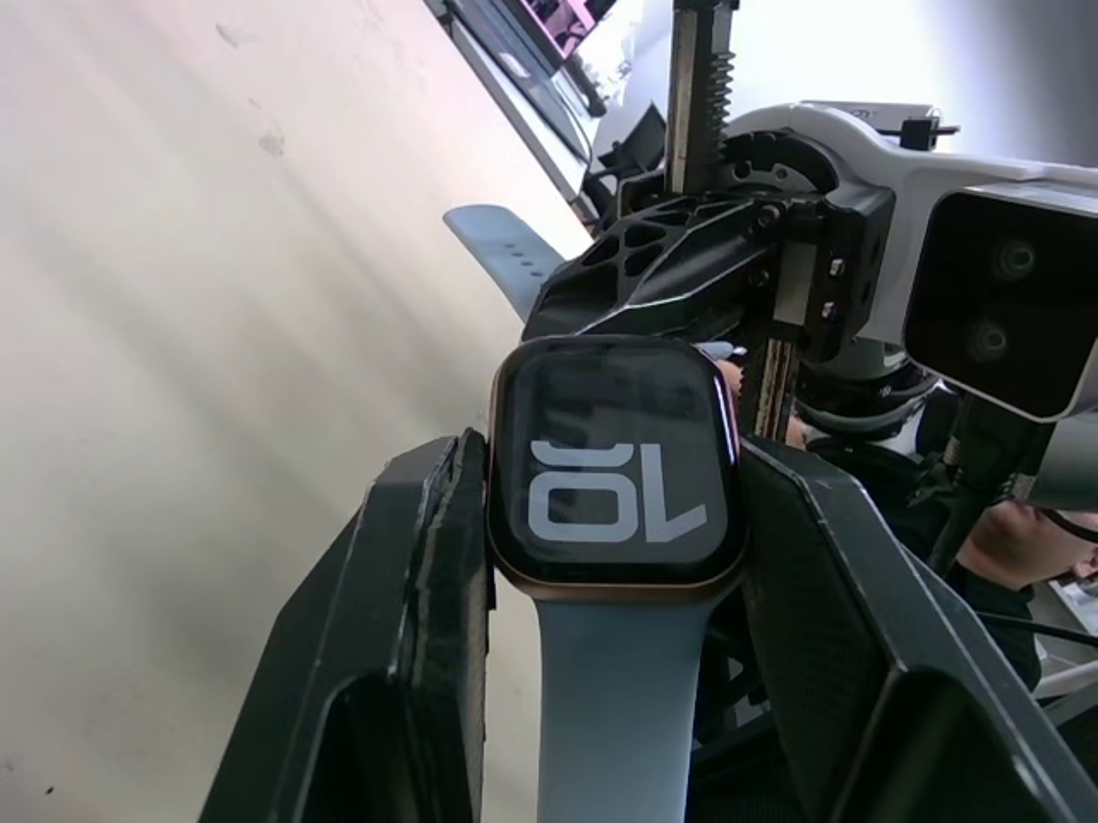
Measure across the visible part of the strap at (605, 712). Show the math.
Actual size: about 2.0 cm
Edge pixels: (542, 712), (692, 712)
Size in pixels = 692 - 542 = 150 px
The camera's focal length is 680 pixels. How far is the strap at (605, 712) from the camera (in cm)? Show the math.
Distance = focal length * actual size / size in pixels = 680 * 2.0 / 150 = 9.1 cm
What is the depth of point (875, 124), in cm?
17.2
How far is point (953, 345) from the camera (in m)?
0.145
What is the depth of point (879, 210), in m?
0.143
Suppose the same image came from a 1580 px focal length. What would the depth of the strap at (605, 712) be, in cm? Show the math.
Distance = focal length * actual size / size in pixels = 1580 * 2.0 / 150 = 21.1 cm
